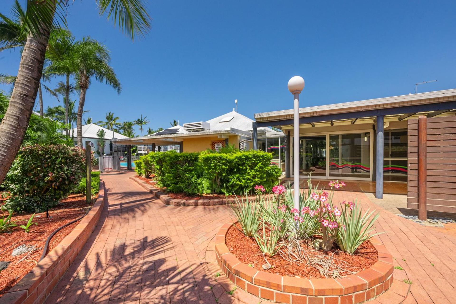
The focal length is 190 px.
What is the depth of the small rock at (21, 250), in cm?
264.3
